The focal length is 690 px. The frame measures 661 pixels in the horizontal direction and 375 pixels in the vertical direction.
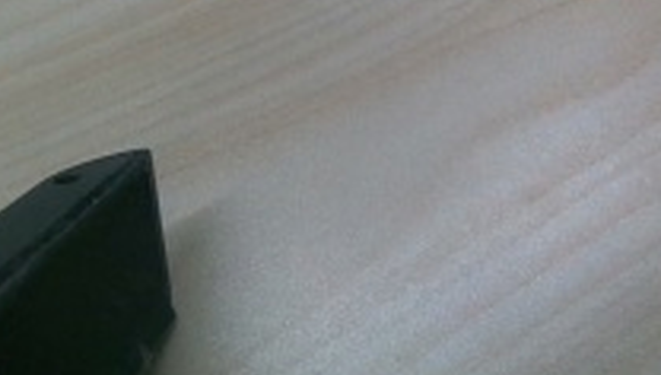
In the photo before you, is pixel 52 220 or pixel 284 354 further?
pixel 284 354

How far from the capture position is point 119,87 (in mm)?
130

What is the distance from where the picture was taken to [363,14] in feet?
0.43

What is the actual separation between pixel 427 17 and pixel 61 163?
0.07 m

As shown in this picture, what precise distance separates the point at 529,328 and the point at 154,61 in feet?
0.27

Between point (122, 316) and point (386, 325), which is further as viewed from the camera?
point (386, 325)

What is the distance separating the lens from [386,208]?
0.12 m

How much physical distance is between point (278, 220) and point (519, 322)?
0.139 ft

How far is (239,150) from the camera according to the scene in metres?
0.12

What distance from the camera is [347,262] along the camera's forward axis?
0.11 meters

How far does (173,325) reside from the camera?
4.10 inches

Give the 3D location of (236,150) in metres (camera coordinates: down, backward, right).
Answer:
(-0.007, -0.123, -0.016)

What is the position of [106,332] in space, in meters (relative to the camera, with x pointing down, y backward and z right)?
(0.015, -0.080, -0.024)

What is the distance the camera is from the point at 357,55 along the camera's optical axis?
0.13 m

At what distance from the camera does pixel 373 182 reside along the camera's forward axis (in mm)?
118

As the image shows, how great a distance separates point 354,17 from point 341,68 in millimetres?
12

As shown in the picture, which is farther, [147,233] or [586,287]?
[586,287]

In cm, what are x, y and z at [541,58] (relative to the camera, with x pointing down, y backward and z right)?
(-2.4, -12.4, 4.0)

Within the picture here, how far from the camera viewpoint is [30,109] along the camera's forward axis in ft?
0.43
